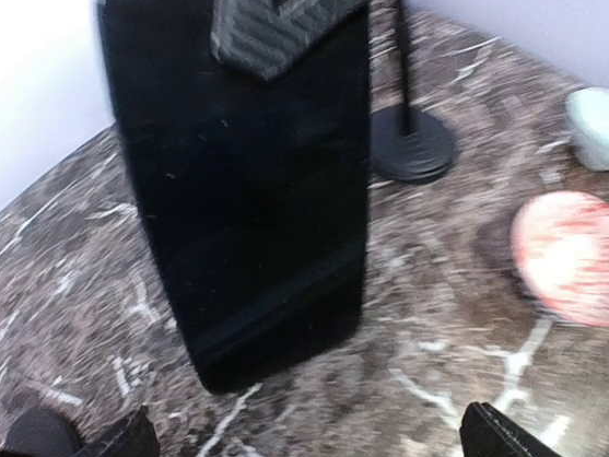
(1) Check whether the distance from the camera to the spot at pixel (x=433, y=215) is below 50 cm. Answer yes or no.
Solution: yes
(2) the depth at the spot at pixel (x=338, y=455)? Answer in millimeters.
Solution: I'd say 235 mm.
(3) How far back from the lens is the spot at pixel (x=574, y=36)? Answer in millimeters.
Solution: 439 mm.
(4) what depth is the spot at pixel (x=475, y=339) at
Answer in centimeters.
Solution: I'd say 26.6 cm.
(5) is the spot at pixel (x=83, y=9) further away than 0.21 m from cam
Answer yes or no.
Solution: yes
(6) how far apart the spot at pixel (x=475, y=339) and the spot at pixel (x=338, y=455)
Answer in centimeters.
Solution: approx 13.7 cm
